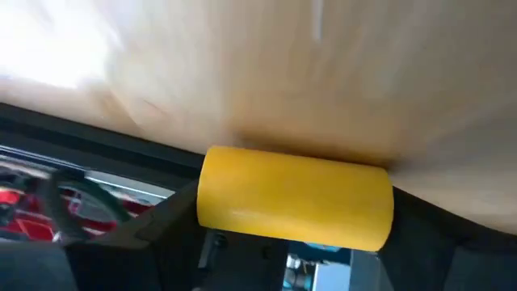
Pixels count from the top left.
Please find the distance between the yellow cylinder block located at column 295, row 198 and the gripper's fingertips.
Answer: 3.4 cm
